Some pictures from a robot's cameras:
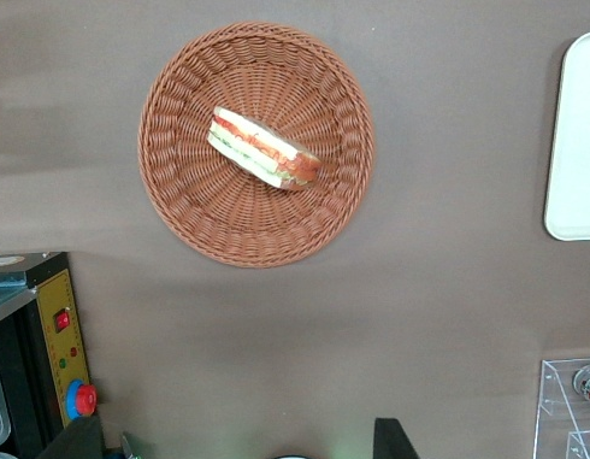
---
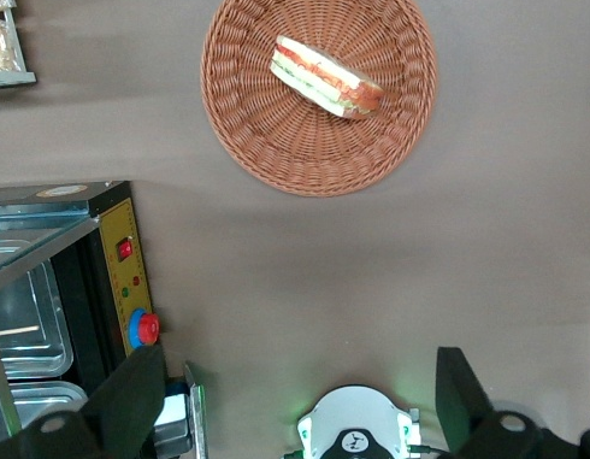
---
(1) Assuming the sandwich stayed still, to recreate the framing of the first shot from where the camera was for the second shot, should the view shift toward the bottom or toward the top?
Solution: Toward the top
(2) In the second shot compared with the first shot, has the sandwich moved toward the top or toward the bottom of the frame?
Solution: Toward the top
